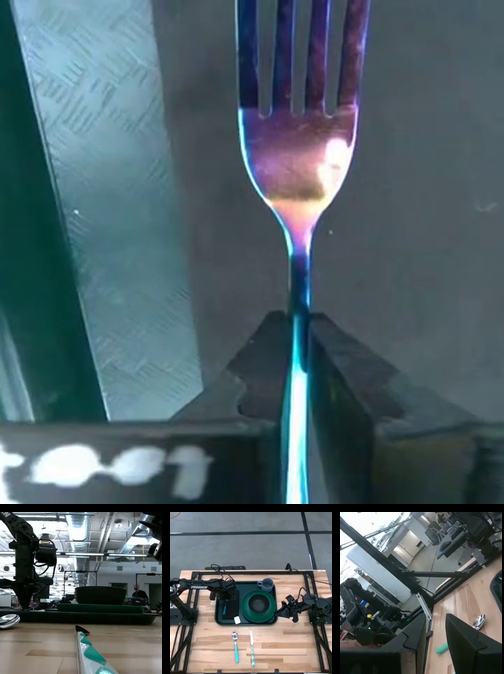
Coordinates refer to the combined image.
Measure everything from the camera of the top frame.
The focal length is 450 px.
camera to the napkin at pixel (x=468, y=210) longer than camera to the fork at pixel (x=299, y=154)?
Yep

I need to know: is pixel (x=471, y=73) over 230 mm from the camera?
Nope

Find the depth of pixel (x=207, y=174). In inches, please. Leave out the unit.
4.7

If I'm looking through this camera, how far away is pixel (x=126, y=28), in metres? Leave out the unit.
0.109

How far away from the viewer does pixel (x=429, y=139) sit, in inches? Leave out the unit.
4.8

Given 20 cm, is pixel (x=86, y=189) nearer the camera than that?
Yep

